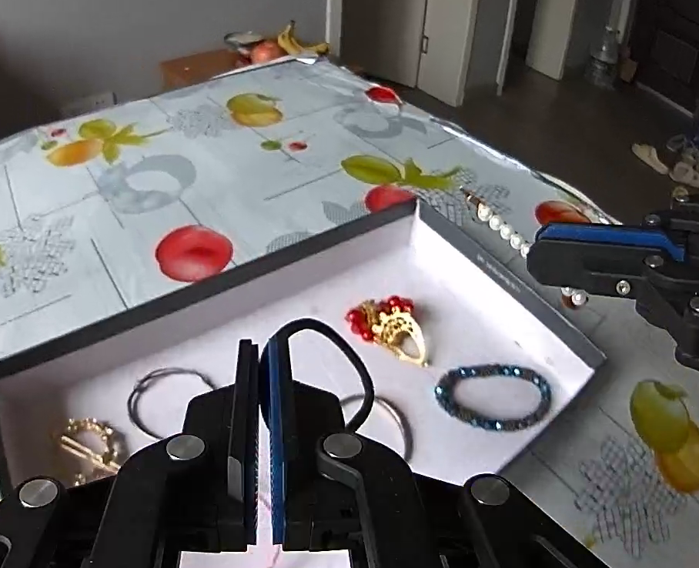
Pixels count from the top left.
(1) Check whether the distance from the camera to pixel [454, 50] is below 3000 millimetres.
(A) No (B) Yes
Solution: (B) Yes
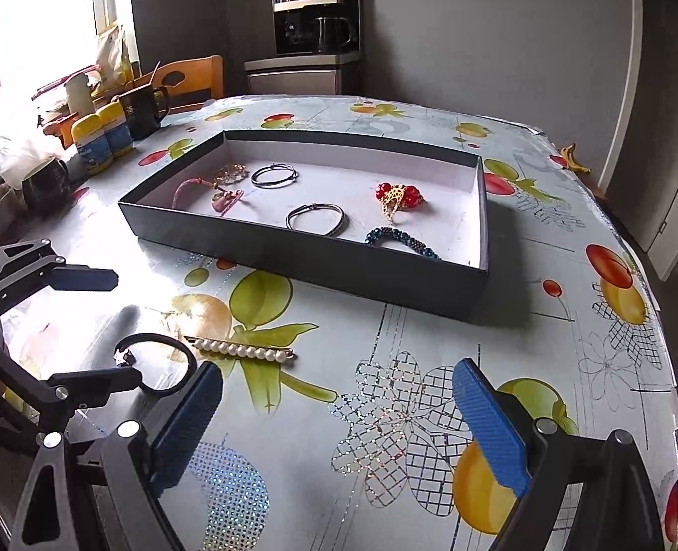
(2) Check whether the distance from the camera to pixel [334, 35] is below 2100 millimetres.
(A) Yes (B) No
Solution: (A) Yes
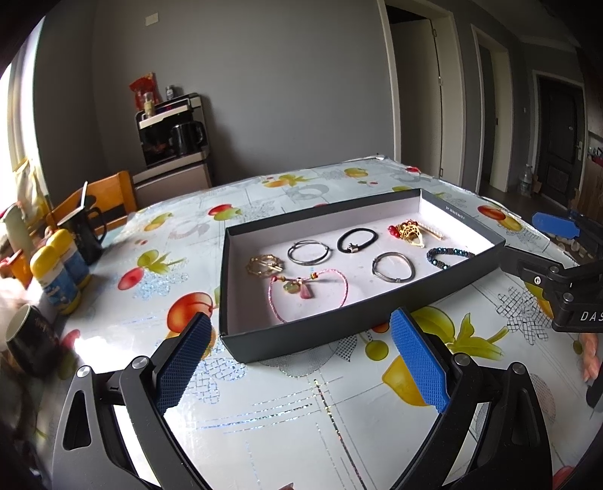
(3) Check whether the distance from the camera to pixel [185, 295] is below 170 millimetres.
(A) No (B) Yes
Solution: (A) No
